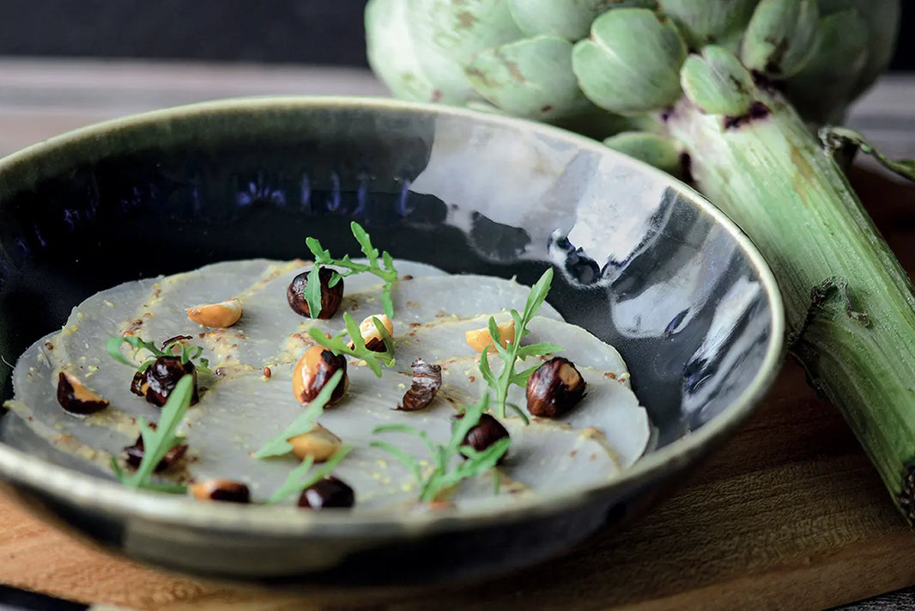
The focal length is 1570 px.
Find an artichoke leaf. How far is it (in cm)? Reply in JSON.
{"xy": [529, 78], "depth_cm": 46.4}
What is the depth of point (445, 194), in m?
0.453
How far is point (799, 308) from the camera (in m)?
0.410
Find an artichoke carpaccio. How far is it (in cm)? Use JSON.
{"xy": [357, 415], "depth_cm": 37.2}
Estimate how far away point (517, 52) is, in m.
0.462
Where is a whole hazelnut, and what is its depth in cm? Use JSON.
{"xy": [554, 388], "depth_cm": 37.1}
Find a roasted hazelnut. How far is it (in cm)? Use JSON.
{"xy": [163, 462], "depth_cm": 34.9}
